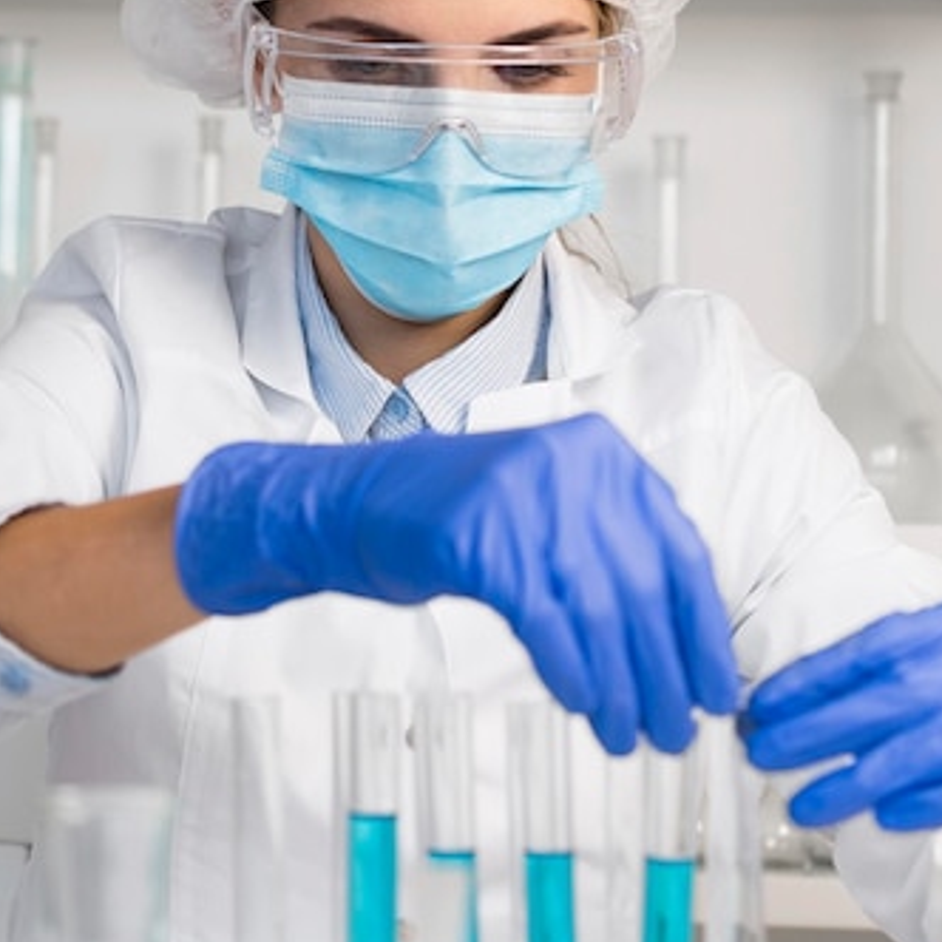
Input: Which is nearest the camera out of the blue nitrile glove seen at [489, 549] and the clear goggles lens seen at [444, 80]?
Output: blue nitrile glove
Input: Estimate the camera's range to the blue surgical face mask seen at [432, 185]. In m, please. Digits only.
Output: 1.42
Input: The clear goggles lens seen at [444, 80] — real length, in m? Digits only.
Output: 0.15
